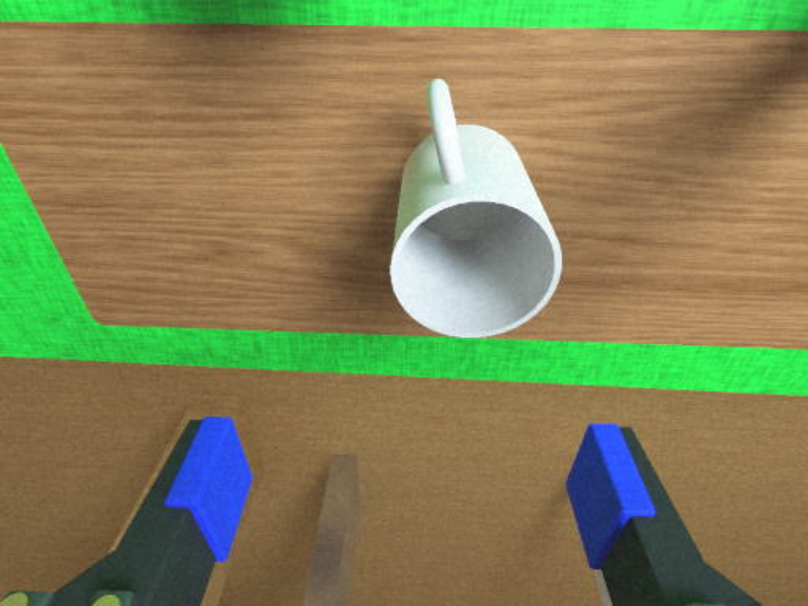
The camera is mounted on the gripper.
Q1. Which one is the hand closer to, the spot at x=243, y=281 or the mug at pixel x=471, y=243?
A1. mug at pixel x=471, y=243

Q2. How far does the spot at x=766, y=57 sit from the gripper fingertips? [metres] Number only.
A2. 0.29

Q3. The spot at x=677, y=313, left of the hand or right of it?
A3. right

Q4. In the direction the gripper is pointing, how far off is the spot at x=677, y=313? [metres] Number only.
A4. 0.21

